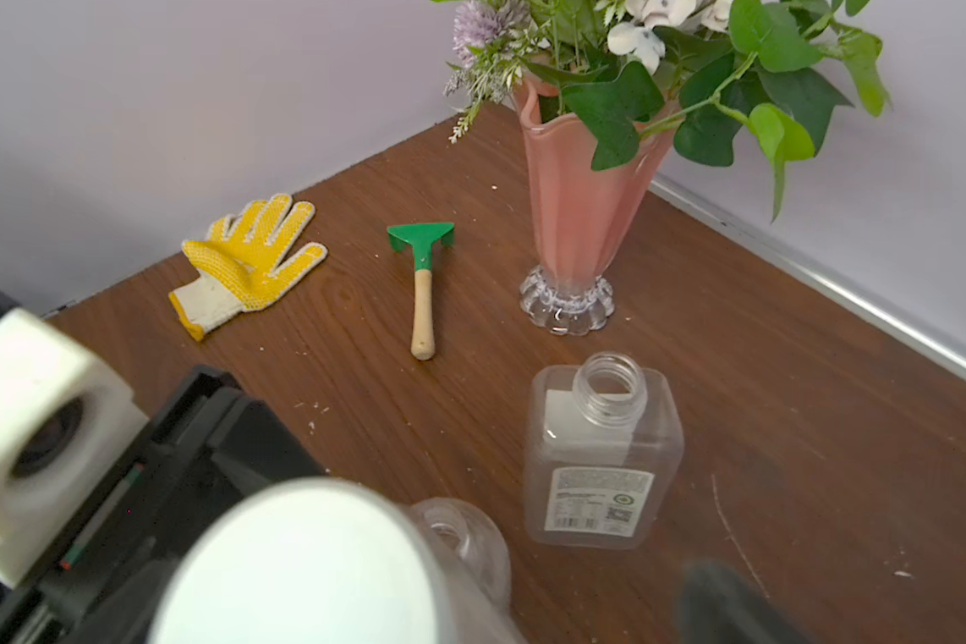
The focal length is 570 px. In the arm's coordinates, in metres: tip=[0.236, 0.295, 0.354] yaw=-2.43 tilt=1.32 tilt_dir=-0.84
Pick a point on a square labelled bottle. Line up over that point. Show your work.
Square labelled bottle: pixel (606, 428)
Going straight down, the gripper lands at: (415, 594)
Offset right in the image ≈ 0.100 m
Offset up in the image ≈ 0.156 m
Image right, in the arm's axes = (cos(yaw), sin(yaw)) = (cos(-2.43), sin(-2.43)) = (-0.757, -0.653)
Image up, in the arm's axes = (-sin(yaw), cos(yaw)) = (0.653, -0.757)
Move = offset right × image right + offset up × image up = 0.100 × (-0.757, -0.653) + 0.156 × (0.653, -0.757) = (0.026, -0.183) m
New position = tip + move = (0.236, 0.295) + (0.026, -0.183) = (0.262, 0.112) m
Length of the move = √(0.026² + (-0.183)²) = 0.185 m
Lined up before moving (within 0.02 m)? 0.185 ≥ 0.02, so no
